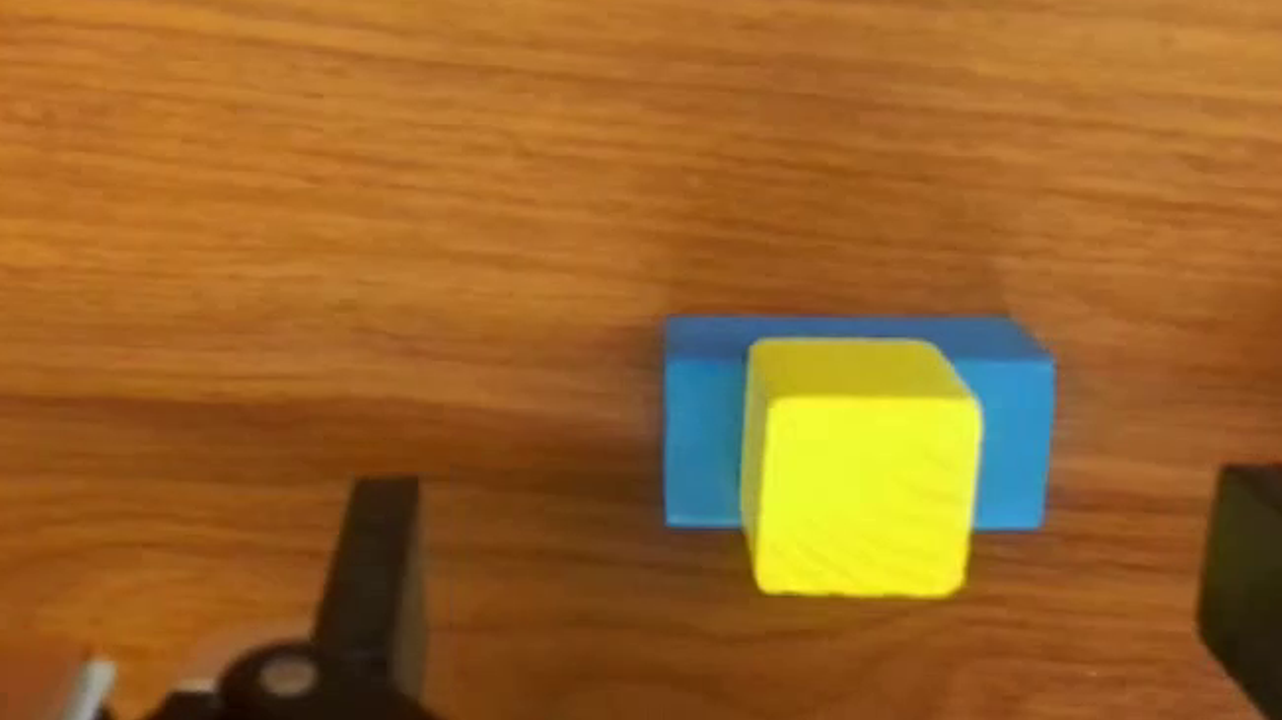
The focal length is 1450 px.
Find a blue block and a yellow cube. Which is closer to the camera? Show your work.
Blue block: at (1010, 373), depth ≈ 24.1 cm
Yellow cube: at (860, 407), depth ≈ 21.0 cm
Compare the depths: 21.0 < 24.1
Answer: yellow cube
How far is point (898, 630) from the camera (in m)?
0.288
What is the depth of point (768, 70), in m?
0.251
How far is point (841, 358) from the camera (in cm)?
22.9
